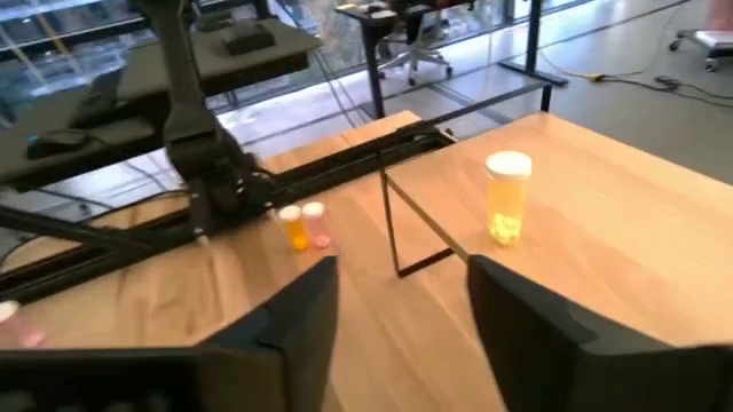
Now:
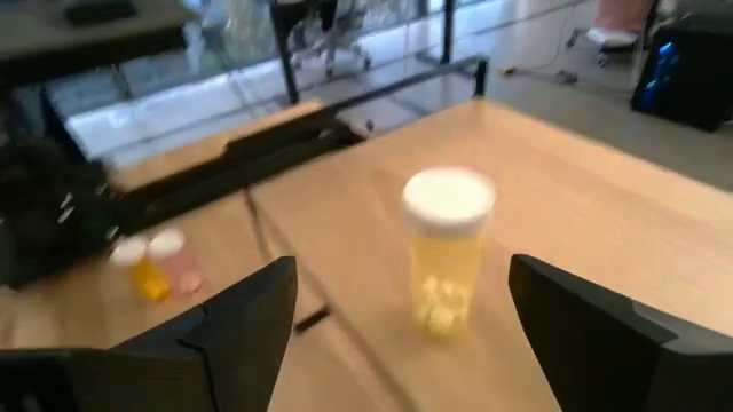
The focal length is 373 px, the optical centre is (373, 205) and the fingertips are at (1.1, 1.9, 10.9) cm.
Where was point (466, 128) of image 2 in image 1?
[533, 137]
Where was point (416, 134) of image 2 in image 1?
[490, 141]
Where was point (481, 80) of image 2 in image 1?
[546, 101]
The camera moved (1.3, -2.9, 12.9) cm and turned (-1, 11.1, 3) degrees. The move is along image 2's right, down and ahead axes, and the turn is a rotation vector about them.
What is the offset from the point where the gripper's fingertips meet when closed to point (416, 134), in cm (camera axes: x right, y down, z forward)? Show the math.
Same point in image 1: (490, 141)
Lens distortion: small
With the camera's turn undone = (490, 141) rotated by (1, -11.1, -3) degrees = (411, 133)
Shift in x = 411 - 416 = -5 px, too small to triangulate
Estimated depth ≈ 25.6 cm
Right of the camera = (x - centre x) * depth / focal length = (416 - 373) * 25.6 / 373 = 3.0 cm
Down from the camera = (y - centre y) * depth / focal length = (134 - 205) * 25.6 / 373 = -4.9 cm
Offset = (right, down, depth) - fingertips = (3.0, -4.9, 25.6) - (1.1, 1.9, 10.9) = (1.9, -6.8, 14.7) cm
Between the fingers? no
